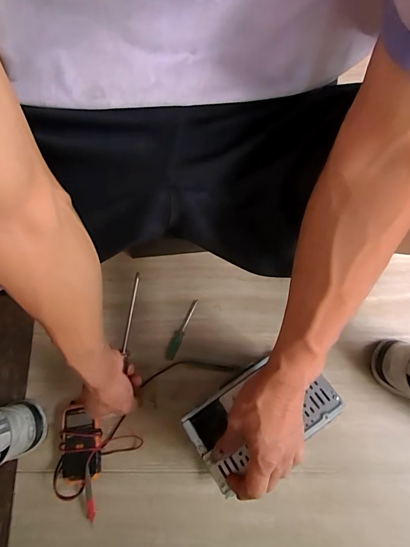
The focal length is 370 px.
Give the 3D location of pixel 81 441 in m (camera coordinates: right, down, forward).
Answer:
(-0.194, 0.264, 0.577)

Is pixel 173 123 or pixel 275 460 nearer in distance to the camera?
pixel 173 123

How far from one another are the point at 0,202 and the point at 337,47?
0.992ft

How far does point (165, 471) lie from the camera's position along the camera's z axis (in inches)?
23.42

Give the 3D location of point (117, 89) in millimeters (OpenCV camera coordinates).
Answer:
(-74, -155, 311)

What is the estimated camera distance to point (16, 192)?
0.868 ft

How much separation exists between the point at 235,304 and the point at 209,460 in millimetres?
300

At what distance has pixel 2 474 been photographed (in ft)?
1.928

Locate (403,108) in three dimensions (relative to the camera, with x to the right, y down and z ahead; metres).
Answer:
(0.127, -0.106, 0.237)

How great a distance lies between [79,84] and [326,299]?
27.8 cm

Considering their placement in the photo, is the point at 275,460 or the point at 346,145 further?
the point at 275,460

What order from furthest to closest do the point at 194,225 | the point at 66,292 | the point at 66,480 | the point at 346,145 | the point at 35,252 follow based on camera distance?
the point at 66,480 → the point at 194,225 → the point at 66,292 → the point at 35,252 → the point at 346,145

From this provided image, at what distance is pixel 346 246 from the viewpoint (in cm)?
29.6

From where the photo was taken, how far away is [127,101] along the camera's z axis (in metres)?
0.316

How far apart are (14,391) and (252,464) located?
0.464m

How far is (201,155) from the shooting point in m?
0.352

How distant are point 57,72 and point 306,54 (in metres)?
0.210

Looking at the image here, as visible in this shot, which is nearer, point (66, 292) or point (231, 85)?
point (231, 85)

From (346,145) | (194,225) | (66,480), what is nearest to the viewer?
(346,145)

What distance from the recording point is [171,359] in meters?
0.664

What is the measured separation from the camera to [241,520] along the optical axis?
0.595 metres

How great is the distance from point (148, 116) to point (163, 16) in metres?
0.073

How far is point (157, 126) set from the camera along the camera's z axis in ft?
1.065
